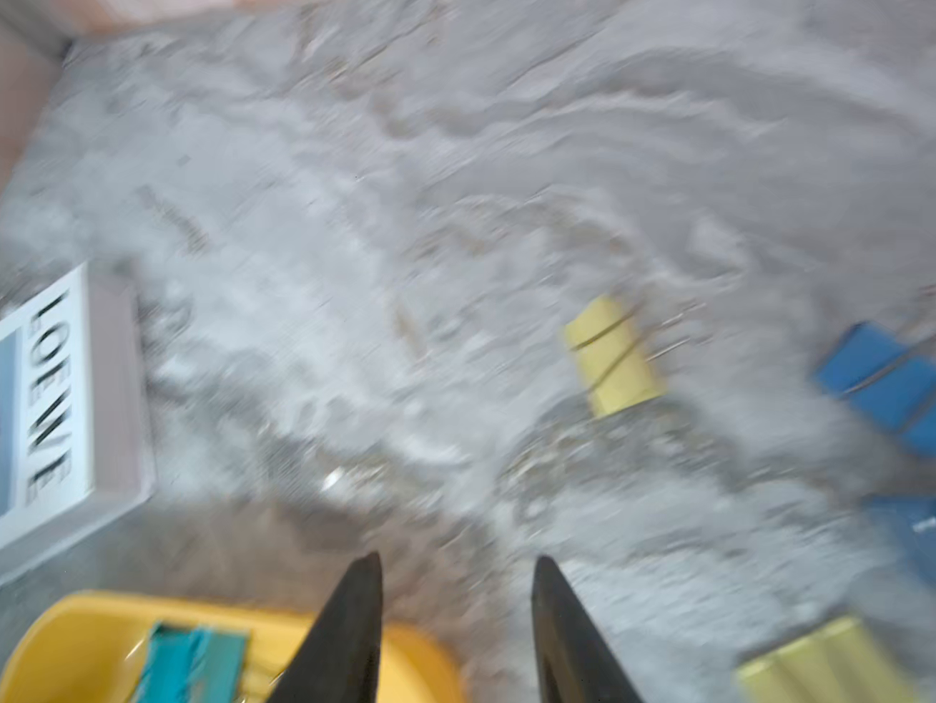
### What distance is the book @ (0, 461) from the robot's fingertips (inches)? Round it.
16in, roughly.

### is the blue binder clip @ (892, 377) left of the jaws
No.

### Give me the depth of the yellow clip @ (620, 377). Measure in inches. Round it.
That's 10in.

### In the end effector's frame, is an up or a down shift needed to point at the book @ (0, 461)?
Shift down.

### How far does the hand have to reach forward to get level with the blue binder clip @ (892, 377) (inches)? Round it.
The blue binder clip @ (892, 377): 5in.

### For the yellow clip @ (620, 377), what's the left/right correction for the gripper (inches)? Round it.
Around 3in to the right.

